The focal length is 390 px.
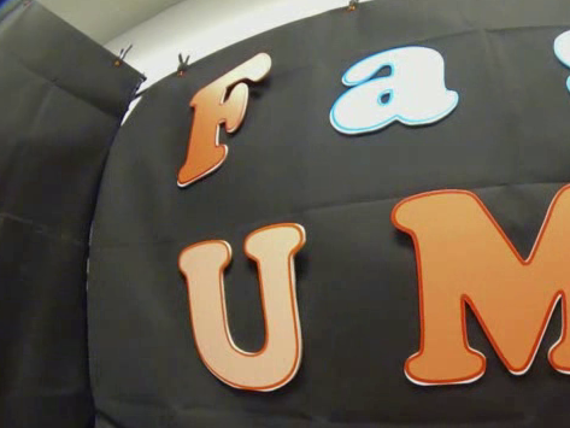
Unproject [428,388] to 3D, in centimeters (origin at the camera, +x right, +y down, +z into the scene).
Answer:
(20.8, 30.5, 50.4)

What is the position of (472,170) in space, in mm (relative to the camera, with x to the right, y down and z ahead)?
(288, -88, 559)

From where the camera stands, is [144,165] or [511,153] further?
[144,165]

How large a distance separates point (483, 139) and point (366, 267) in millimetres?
309

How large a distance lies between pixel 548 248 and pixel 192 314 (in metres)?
0.69

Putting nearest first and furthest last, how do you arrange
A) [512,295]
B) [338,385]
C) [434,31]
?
[512,295] → [338,385] → [434,31]

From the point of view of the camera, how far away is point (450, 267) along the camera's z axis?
0.52 m

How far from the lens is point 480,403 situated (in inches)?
18.09

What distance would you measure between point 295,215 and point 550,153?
1.467 feet

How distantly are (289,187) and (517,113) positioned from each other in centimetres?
42.9

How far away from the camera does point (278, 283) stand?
0.68 meters

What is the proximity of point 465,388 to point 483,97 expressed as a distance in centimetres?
56.7

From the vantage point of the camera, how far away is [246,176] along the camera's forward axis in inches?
31.72

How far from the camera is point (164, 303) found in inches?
32.96

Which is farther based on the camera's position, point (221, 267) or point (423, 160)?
point (221, 267)

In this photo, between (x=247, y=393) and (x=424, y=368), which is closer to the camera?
(x=424, y=368)

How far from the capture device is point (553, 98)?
1.706 ft

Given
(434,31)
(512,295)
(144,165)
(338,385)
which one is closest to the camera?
(512,295)

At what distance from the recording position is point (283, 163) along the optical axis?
759 millimetres

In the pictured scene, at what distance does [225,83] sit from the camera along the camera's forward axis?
37.93 inches

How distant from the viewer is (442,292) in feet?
1.71

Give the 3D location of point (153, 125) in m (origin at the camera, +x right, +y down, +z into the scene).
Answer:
(-0.408, -0.303, 1.075)

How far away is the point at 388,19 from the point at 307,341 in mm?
793
